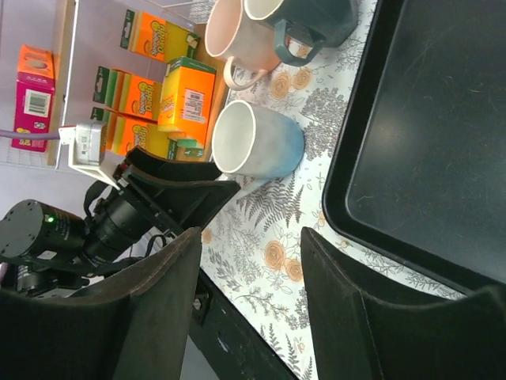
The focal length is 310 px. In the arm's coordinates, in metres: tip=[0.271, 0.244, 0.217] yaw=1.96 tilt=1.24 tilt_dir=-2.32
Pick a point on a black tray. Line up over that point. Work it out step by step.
Black tray: at (415, 188)
Going straight down, the gripper lands at: (426, 238)
Offset right in the picture ≈ -0.006 m
Offset up in the picture ≈ 0.047 m
Picture right, in the arm's axes = (cos(yaw), sin(yaw)) = (cos(1.96), sin(1.96)) = (-0.379, 0.925)
Picture up, in the arm's axes = (-sin(yaw), cos(yaw)) = (-0.925, -0.379)
Move = offset right × picture right + offset up × picture up = -0.006 × (-0.379, 0.925) + 0.047 × (-0.925, -0.379) = (-0.041, -0.023) m
New position = tip + move = (0.271, 0.244) + (-0.041, -0.023) = (0.230, 0.221) m
Distance to move = √((-0.041)² + (-0.023)²) = 0.047 m
Lined up before moving (within 0.02 m)? 0.047 ≥ 0.02, so no
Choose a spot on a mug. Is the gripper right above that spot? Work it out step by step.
Mug: at (238, 39)
Going straight down, the gripper lands at: (426, 238)
Offset right in the picture ≈ -0.167 m
Offset up in the picture ≈ 0.248 m
Picture right, in the arm's axes = (cos(yaw), sin(yaw)) = (cos(1.96), sin(1.96)) = (-0.379, 0.925)
Picture up, in the arm's axes = (-sin(yaw), cos(yaw)) = (-0.925, -0.379)
Move = offset right × picture right + offset up × picture up = -0.167 × (-0.379, 0.925) + 0.248 × (-0.925, -0.379) = (-0.166, -0.248) m
New position = tip + move = (0.271, 0.244) + (-0.166, -0.248) = (0.105, -0.004) m
Distance to move = √((-0.166)² + (-0.248)²) = 0.298 m
Lined up (within 0.02 m)? 0.298 ≥ 0.02, so no
